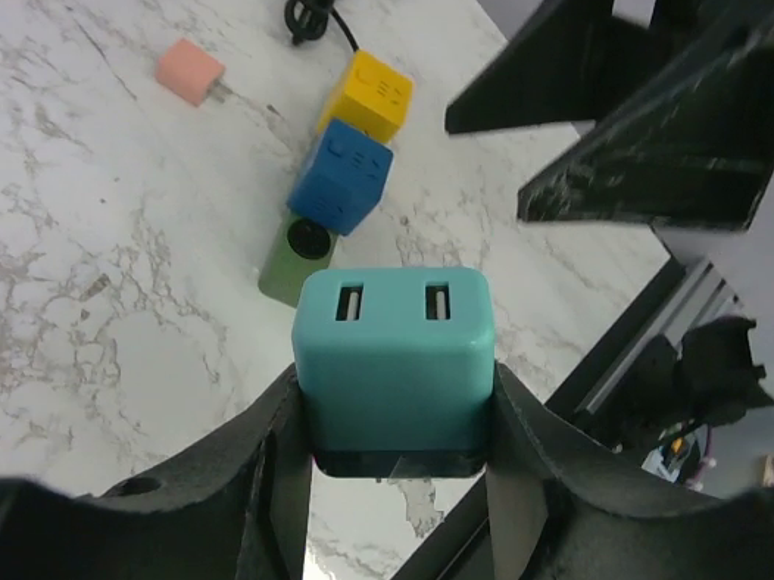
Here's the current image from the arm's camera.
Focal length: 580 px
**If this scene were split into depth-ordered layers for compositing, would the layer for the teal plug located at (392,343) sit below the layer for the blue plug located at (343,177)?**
No

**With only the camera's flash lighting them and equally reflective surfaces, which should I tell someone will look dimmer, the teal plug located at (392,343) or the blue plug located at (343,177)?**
The blue plug

